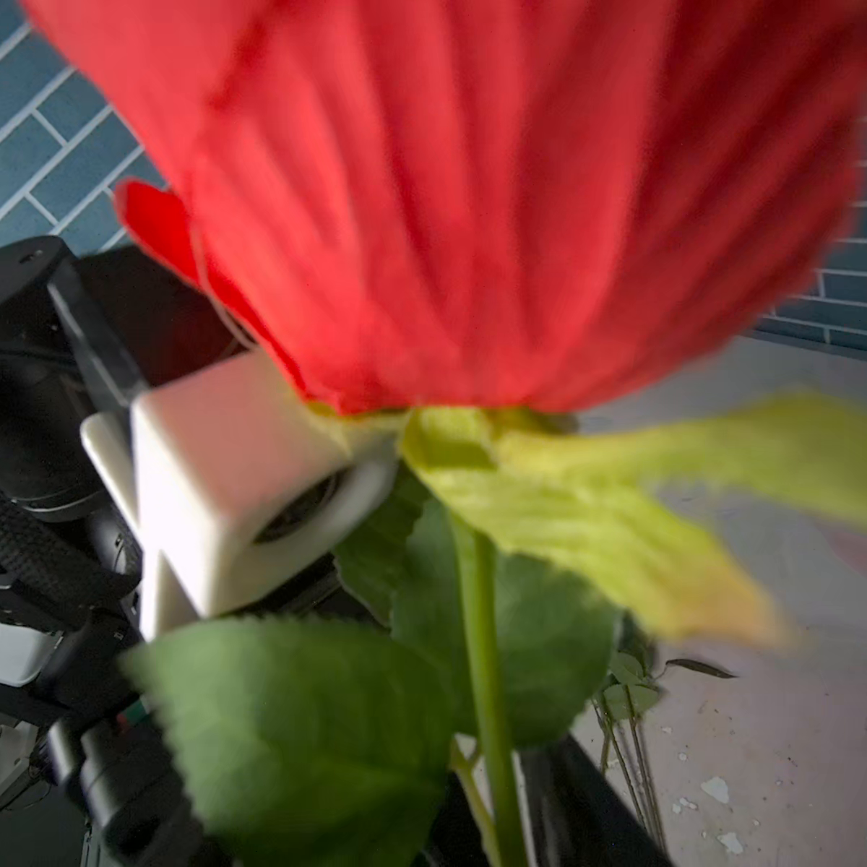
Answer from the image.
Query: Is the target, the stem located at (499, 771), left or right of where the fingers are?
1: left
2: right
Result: 2: right
